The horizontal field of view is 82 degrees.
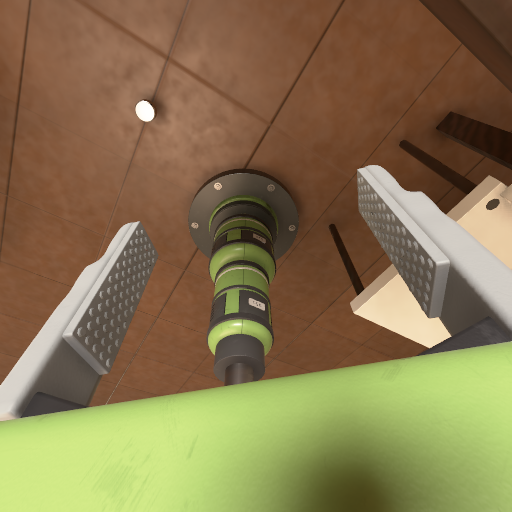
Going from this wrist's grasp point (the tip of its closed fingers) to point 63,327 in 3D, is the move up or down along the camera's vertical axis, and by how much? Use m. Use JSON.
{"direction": "down", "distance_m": 0.042}

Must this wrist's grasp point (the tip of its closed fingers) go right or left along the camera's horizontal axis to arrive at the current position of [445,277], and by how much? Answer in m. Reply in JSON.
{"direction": "right", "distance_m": 0.054}

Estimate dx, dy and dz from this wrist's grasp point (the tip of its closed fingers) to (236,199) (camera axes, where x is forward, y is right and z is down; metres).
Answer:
(0.890, -0.065, -0.178)

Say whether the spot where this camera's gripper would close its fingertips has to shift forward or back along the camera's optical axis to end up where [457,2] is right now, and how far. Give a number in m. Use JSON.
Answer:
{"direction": "forward", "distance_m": 0.060}

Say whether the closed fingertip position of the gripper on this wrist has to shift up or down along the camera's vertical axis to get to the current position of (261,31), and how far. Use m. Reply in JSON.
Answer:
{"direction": "up", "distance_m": 0.600}

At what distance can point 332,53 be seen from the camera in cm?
84.8

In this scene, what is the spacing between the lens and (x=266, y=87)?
895mm

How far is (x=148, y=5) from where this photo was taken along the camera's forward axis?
77.9 centimetres

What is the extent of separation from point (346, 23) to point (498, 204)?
618mm

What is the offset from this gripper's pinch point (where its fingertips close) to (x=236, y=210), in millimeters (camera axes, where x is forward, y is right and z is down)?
(871, -64, -137)

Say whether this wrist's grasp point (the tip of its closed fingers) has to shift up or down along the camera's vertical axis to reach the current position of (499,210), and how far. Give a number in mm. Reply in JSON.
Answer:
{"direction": "up", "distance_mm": 78}

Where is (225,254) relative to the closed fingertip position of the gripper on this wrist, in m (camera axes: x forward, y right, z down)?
(0.705, -0.084, 0.015)

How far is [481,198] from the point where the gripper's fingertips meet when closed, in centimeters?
67.9

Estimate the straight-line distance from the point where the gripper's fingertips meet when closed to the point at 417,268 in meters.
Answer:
0.081

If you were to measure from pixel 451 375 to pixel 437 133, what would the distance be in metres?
1.183

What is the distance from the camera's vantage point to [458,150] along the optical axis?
3.338 ft

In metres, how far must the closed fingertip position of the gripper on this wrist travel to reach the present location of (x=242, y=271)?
0.648

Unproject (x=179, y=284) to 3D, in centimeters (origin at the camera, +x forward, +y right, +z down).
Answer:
(135.5, -35.1, 13.1)

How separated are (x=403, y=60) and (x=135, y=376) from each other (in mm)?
1965

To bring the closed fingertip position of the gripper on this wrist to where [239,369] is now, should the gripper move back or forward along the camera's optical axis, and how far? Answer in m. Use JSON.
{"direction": "forward", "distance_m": 0.460}
